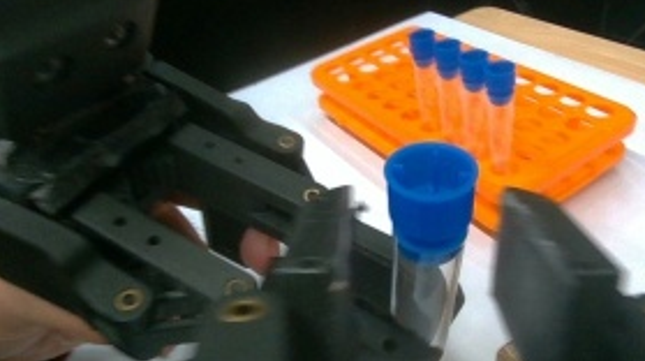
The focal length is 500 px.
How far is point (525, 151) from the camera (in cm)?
31.6
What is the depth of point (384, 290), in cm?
13.2
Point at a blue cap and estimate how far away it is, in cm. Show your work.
Position in the image: (428, 170)
Opposite edges: (431, 142), (431, 262)
Size in the image = 262 - 142 = 120 px
Actual size ≈ 2.4 cm
Depth = focal length · actual size / size in the image = 500 · 2.4 / 120 = 10.0 cm
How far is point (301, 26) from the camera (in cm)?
121.1
